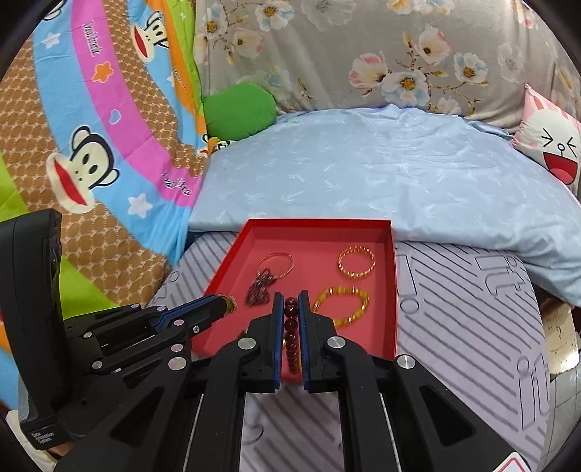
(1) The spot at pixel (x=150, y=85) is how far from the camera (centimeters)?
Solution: I'd estimate 45.4 centimeters.
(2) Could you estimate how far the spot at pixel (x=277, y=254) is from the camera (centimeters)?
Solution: Roughly 37.6 centimeters.
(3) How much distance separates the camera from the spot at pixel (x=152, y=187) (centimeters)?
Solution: Maybe 46.0 centimeters.
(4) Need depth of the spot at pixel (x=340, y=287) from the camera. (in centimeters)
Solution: It's 29.8 centimeters away.
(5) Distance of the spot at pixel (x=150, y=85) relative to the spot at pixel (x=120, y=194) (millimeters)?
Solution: Close to 384 millimeters.
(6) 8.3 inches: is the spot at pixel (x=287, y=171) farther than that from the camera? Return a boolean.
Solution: true
